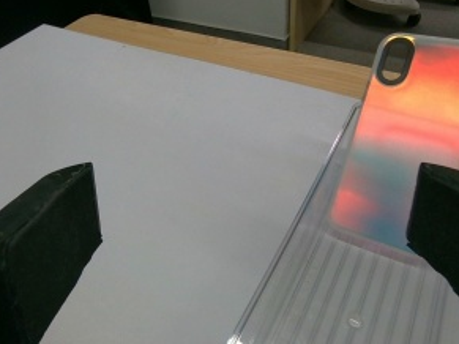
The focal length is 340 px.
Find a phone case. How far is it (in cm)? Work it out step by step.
Pixel: (425, 103)
Edges: (382, 241), (446, 40)
Size in the image = sqrt((446 - 382)^2 + (241 - 40)^2) = 211 px
Physical size: about 14.0 cm
Distance from the camera = focal length * physical size / size in the image = 340 * 14.0 / 211 = 22.6 cm
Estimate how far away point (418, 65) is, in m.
0.225
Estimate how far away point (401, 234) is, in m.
0.232
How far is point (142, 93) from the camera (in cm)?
41.5
